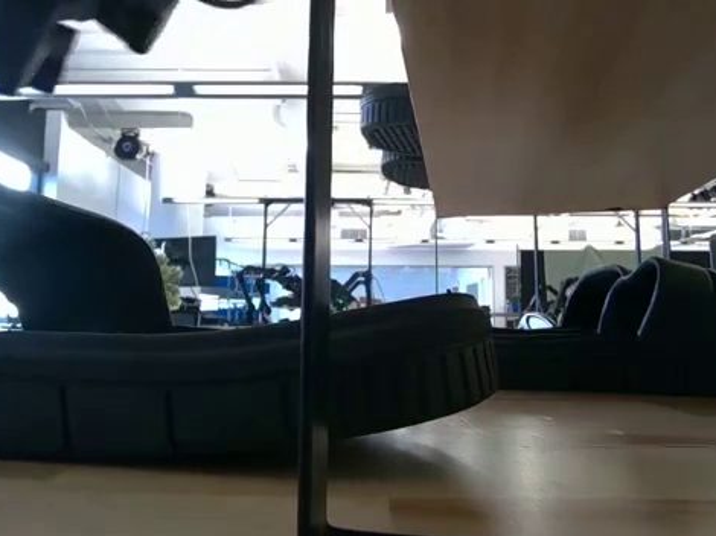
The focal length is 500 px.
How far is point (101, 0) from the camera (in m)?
0.34
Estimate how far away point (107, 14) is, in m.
0.34
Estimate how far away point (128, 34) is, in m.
0.35
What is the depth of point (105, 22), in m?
0.35
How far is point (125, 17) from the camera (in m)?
0.34
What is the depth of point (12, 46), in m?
0.28
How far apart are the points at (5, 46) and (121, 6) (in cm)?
9.2
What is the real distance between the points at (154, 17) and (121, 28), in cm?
3.2
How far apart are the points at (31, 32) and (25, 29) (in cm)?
0.3
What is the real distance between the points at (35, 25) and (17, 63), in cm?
2.5
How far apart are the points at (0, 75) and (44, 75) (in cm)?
12.3
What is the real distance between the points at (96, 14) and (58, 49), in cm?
4.1
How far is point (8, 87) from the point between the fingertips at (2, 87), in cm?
0.5
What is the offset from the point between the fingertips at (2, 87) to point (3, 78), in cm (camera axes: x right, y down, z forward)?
0.3, -0.4, -0.4
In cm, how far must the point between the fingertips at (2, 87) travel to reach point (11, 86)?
0.6
